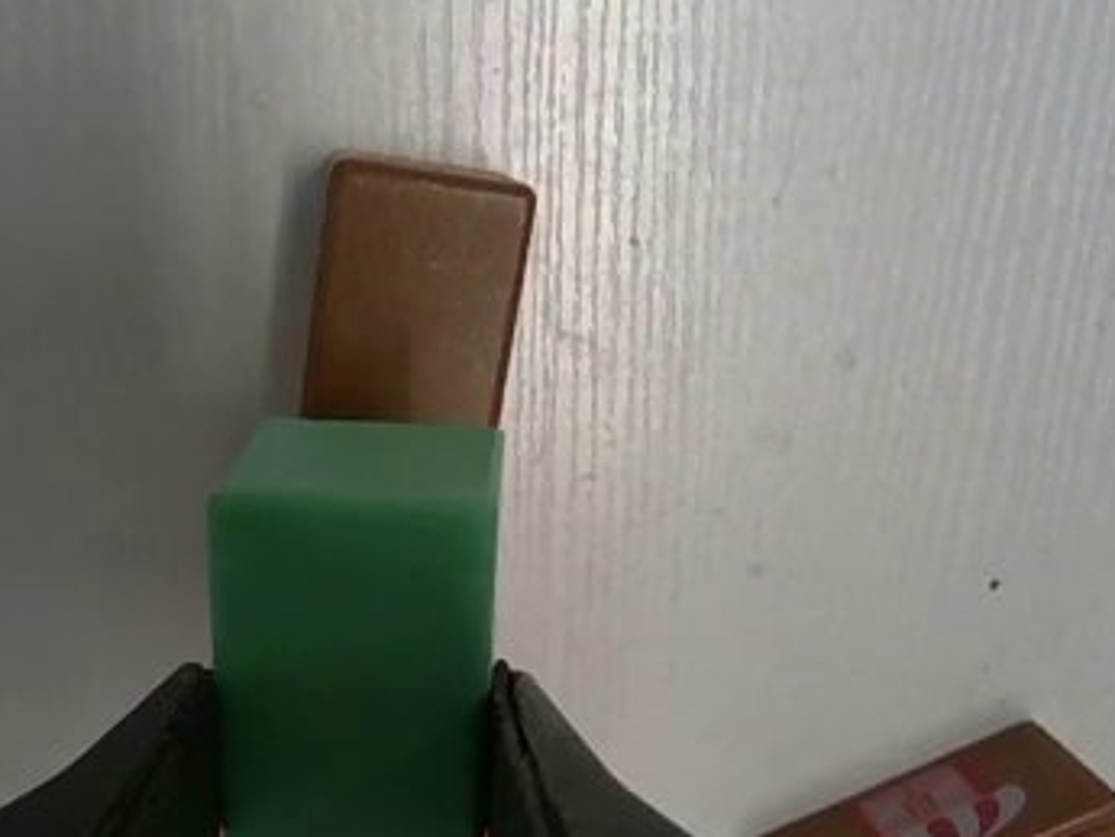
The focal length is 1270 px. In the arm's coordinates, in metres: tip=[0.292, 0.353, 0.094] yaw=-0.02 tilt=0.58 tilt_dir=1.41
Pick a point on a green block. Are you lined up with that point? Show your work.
Green block: at (353, 680)
Spot straight below the gripper: (357, 693)
Error right in the picture ~ -0.001 m
Error up in the picture ~ 0.008 m
Picture right, in the arm's axes = (cos(yaw), sin(yaw)) = (cos(-0.02), sin(-0.02)) = (1.000, -0.020)
Picture up, in the arm's axes = (-sin(yaw), cos(yaw)) = (0.020, 1.000)
Move = error right * picture right + error up * picture up = -0.001 * (1.000, -0.020) + 0.008 * (0.020, 1.000) = (-0.001, 0.008) m
New position = tip + move = (0.292, 0.353) + (-0.001, 0.008) = (0.291, 0.361) m
Distance to move = sqrt((-0.001)**2 + 0.008**2) = 0.008 m
Lined up (within 0.02 m)? 0.008 < 0.02, so yes
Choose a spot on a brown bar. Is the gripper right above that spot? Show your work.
Brown bar: at (418, 292)
Spot straight below the gripper: (357, 693)
Error right in the picture ~ 0.011 m
Error up in the picture ~ 0.041 m
Picture right, in the arm's axes = (cos(yaw), sin(yaw)) = (cos(-0.02), sin(-0.02)) = (1.000, -0.020)
Picture up, in the arm's axes = (-sin(yaw), cos(yaw)) = (0.020, 1.000)
Move = error right * picture right + error up * picture up = 0.011 * (1.000, -0.020) + 0.041 * (0.020, 1.000) = (0.012, 0.041) m
New position = tip + move = (0.292, 0.353) + (0.012, 0.041) = (0.304, 0.394) m
Distance to move = sqrt(0.012**2 + 0.041**2) = 0.043 m
Lined up (within 0.02 m)? 0.043 >= 0.02, so no
